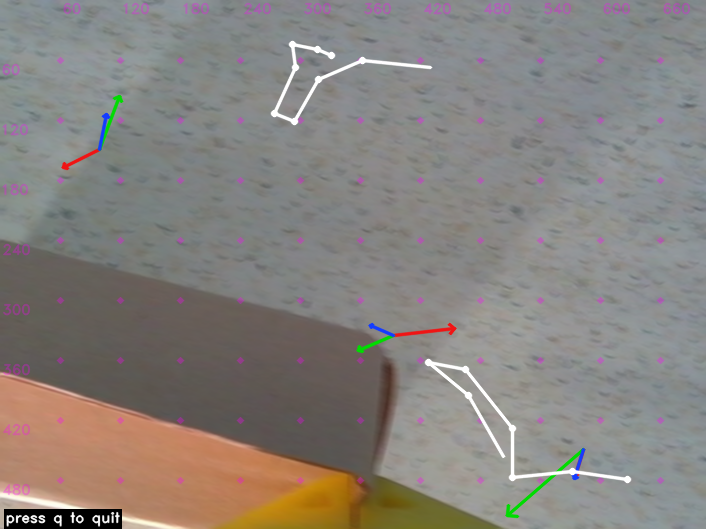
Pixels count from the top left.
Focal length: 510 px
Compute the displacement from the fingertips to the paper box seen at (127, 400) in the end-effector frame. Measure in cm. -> It's 3.9 centimeters to the left, 2.2 centimeters up and 0.1 centimeters forward.
